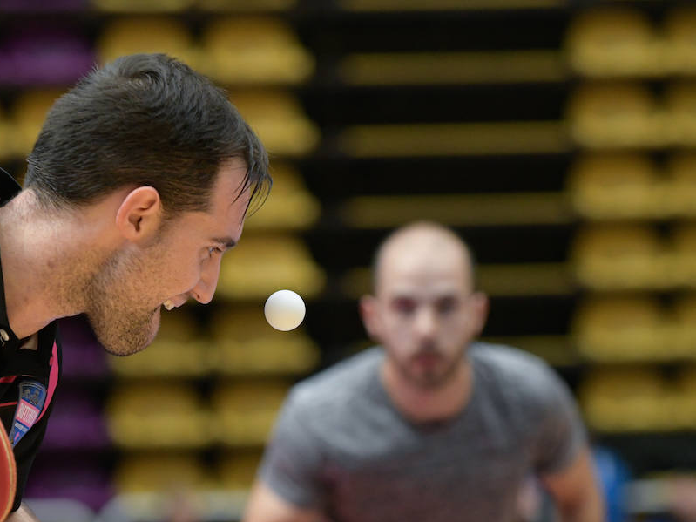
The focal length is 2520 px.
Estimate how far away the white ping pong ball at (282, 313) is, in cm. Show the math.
Opposite edges: (263, 310), (306, 310)
True size ≈ 8.7 cm
Size in the image = 306 − 263 = 43 px
Depth = focal length × true size ÷ size in the image = 2520 × 8.7 ÷ 43 = 509.9 cm
